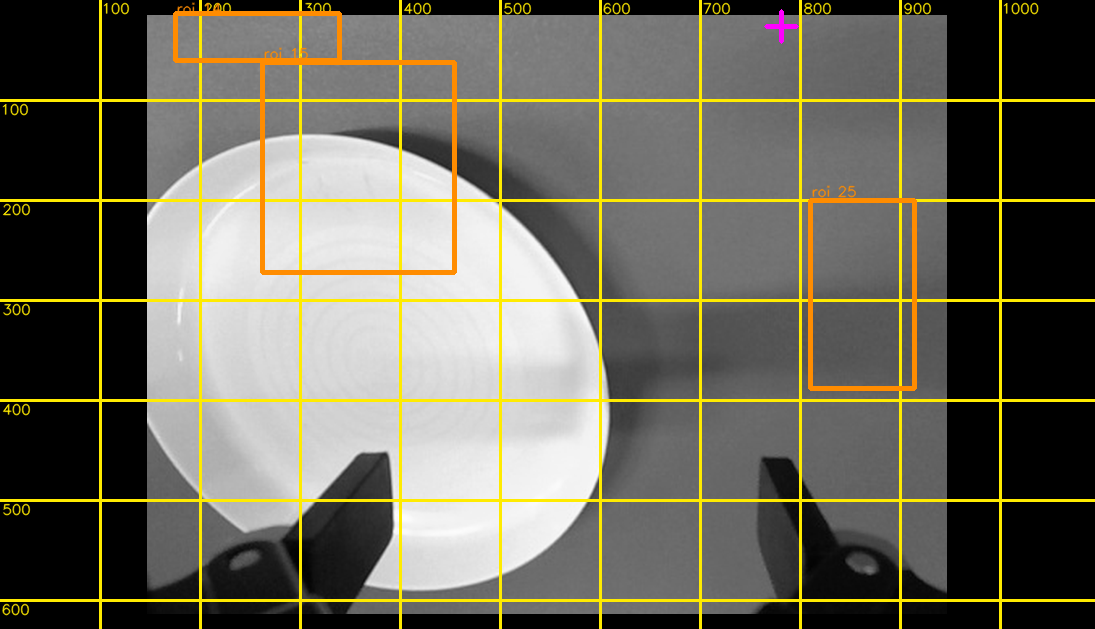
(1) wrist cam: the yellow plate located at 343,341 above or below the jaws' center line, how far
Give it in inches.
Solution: Go 0.6 inches up.
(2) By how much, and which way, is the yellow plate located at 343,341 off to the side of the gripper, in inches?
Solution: Best guess: 3.7 inches left.
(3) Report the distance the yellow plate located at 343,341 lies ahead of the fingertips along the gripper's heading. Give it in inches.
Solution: 3.0 inches or so.
